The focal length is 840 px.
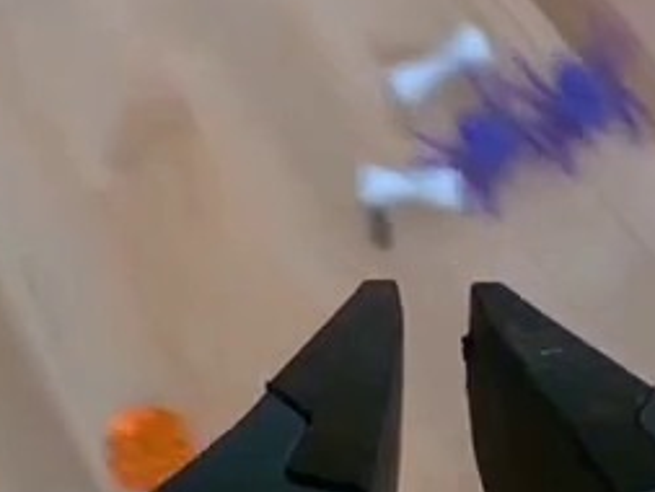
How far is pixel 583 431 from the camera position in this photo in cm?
6.9

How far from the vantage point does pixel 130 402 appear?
0.243 metres

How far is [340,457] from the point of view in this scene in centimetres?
6.5

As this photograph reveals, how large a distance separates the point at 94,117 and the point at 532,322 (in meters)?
0.190

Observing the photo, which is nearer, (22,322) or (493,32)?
(493,32)

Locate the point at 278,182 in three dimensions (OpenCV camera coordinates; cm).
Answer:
(-1.2, -1.7, 21.9)

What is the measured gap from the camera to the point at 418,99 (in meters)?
0.200

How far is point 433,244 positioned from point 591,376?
120 mm

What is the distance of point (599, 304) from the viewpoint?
179 mm

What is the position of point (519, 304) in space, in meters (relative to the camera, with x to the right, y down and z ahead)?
(0.022, 0.007, 0.098)

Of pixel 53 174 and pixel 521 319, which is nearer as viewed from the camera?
pixel 521 319

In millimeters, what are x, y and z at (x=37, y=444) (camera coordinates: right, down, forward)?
(-86, 59, 261)

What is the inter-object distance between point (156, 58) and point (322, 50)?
55 millimetres

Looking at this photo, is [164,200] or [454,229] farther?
[164,200]

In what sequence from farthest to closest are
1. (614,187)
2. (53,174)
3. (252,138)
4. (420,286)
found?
(53,174), (252,138), (420,286), (614,187)

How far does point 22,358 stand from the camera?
265 mm

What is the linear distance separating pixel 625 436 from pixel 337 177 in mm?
148

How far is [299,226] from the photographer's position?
0.709 feet

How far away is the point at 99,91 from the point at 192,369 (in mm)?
87

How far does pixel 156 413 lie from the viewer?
0.779 ft

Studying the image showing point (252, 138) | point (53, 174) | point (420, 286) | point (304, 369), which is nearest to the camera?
point (304, 369)

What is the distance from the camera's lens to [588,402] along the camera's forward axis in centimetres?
7.3

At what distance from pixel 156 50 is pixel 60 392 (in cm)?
10.5
